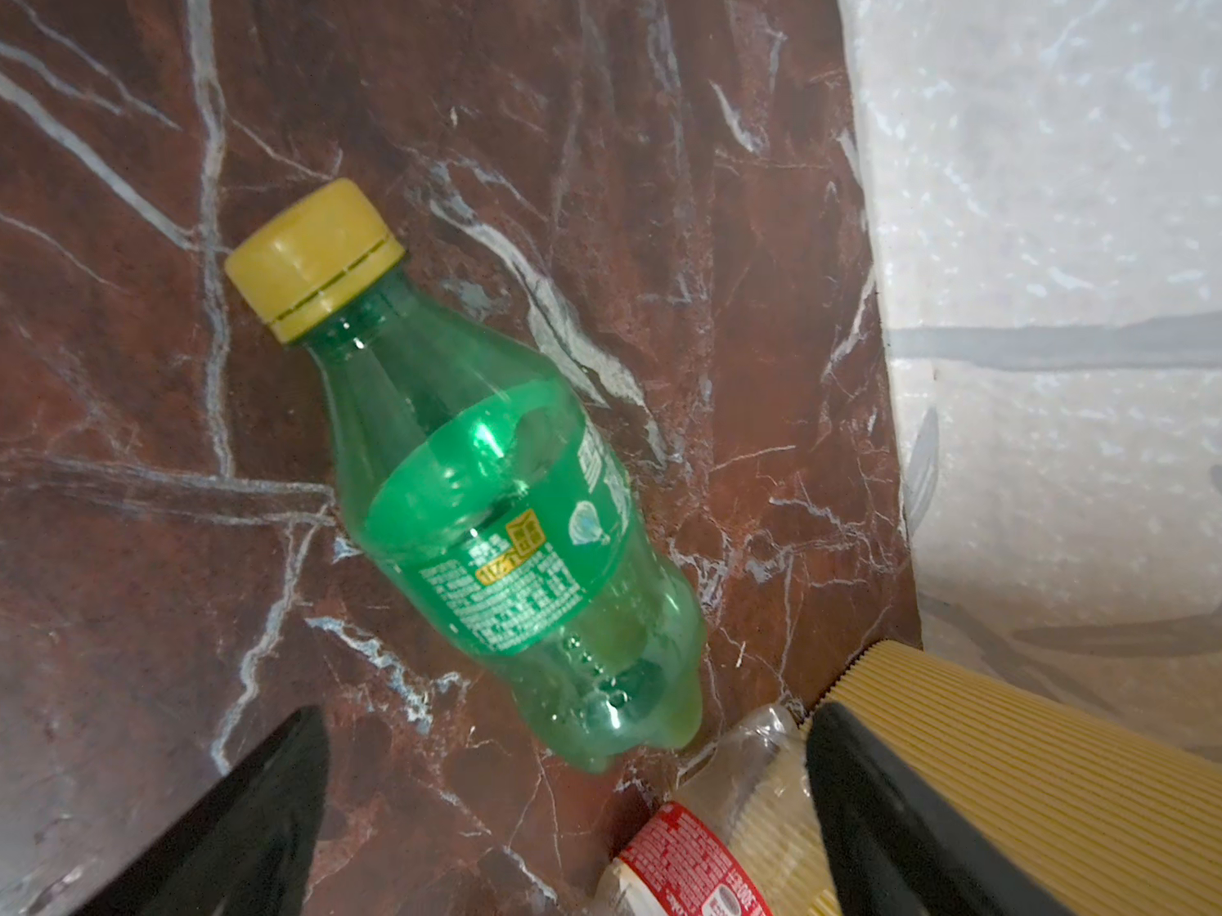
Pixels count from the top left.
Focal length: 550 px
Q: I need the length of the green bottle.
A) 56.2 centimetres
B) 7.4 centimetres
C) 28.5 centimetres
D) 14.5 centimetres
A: D)
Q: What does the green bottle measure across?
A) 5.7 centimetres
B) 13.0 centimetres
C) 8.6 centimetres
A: A)
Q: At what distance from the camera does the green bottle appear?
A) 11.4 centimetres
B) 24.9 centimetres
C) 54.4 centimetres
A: A)
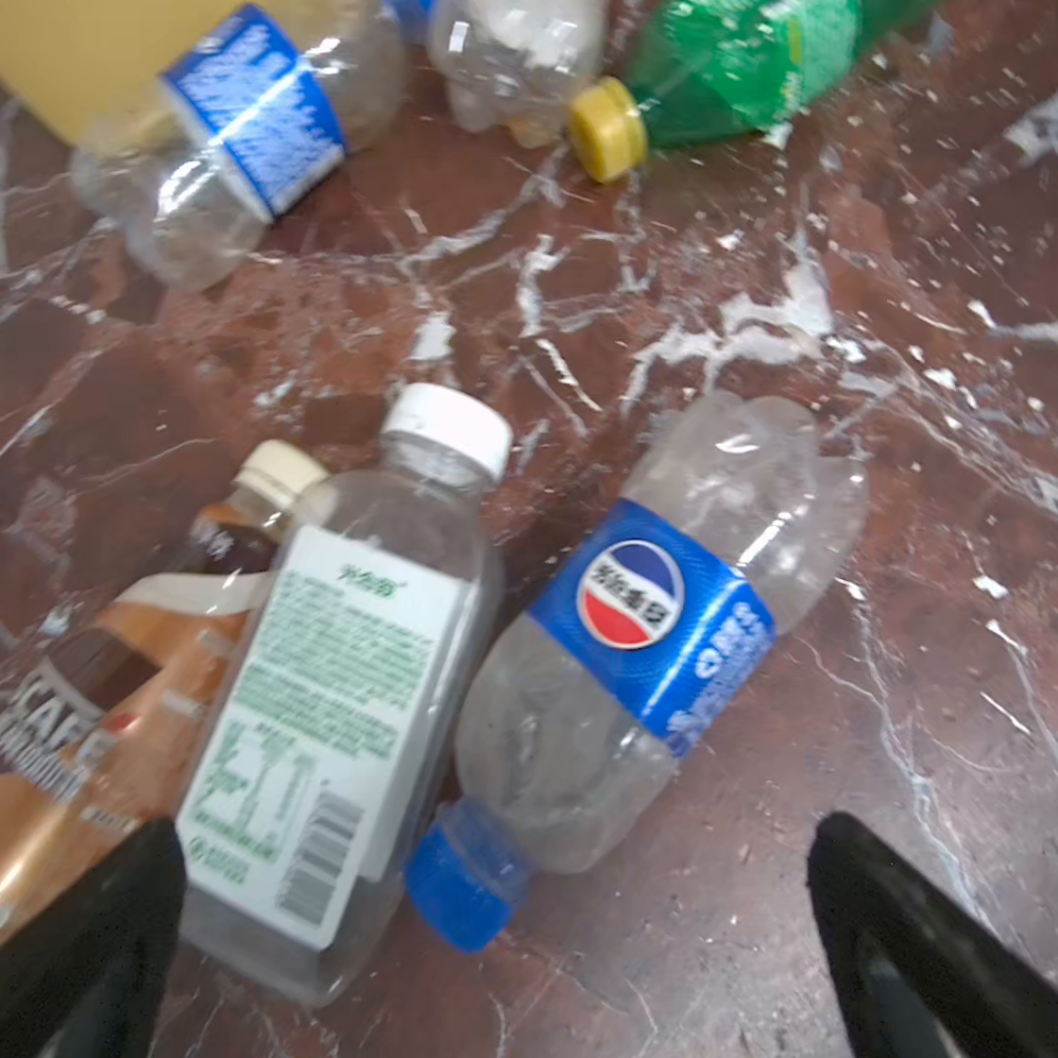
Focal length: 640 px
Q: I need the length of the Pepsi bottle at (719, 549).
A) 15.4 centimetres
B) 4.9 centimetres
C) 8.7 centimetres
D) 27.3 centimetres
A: A)
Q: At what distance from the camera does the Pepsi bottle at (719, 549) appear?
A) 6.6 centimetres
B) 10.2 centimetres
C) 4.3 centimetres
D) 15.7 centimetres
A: D)
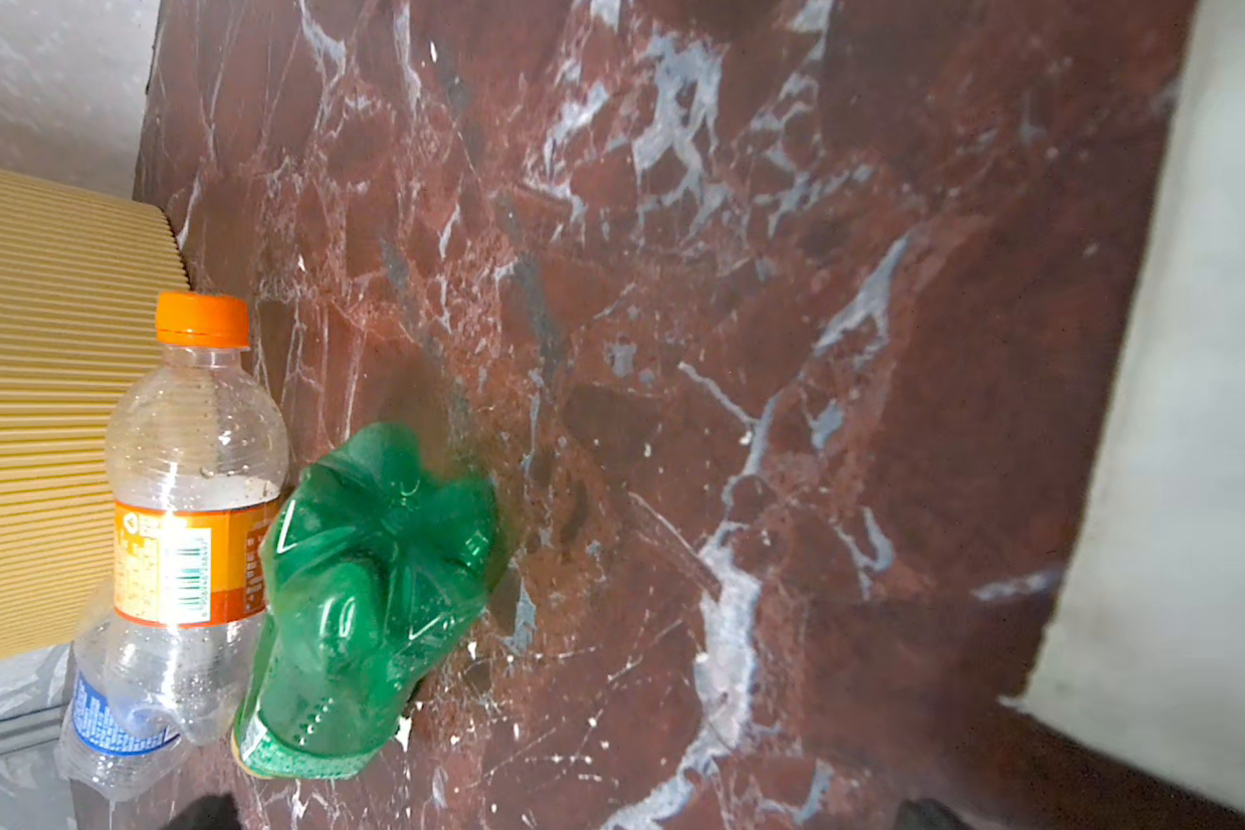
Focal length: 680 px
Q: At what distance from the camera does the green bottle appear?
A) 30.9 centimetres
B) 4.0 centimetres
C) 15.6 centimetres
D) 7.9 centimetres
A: C)
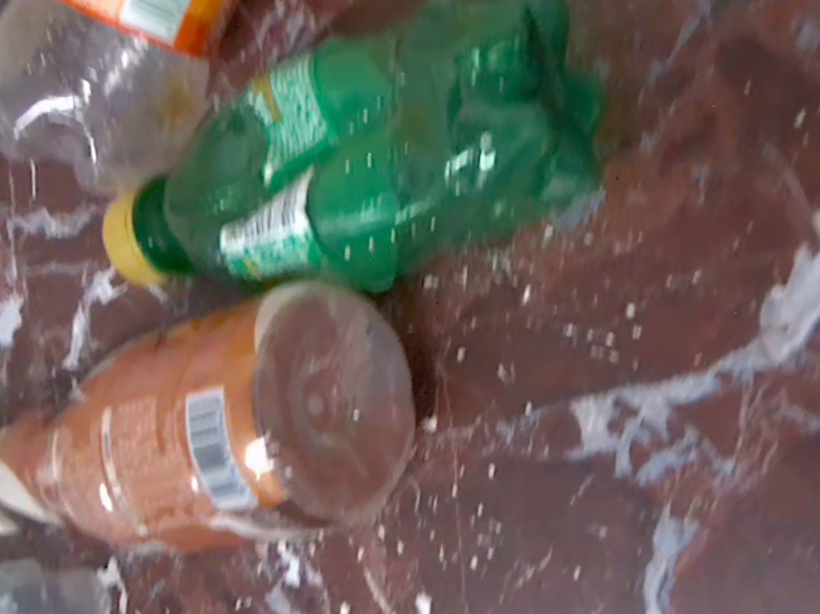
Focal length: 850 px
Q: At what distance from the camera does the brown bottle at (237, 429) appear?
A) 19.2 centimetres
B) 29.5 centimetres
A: A)
